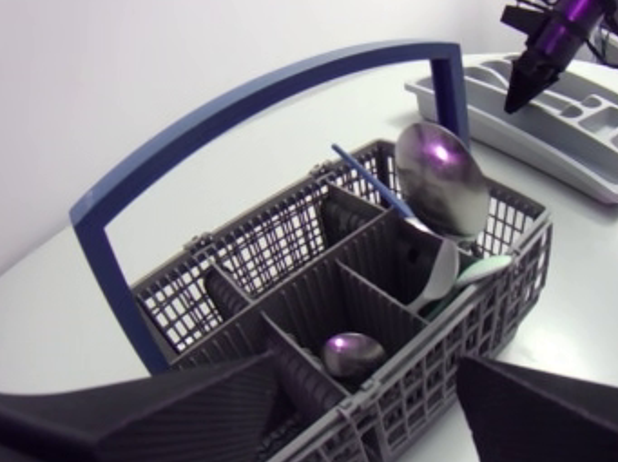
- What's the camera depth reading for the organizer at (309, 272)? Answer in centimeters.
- 21.9 cm.
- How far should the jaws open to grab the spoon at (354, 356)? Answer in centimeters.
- 2.4 cm.
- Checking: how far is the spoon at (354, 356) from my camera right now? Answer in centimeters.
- 16.7 cm.
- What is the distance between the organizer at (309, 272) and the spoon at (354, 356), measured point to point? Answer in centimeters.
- 6.7 cm.
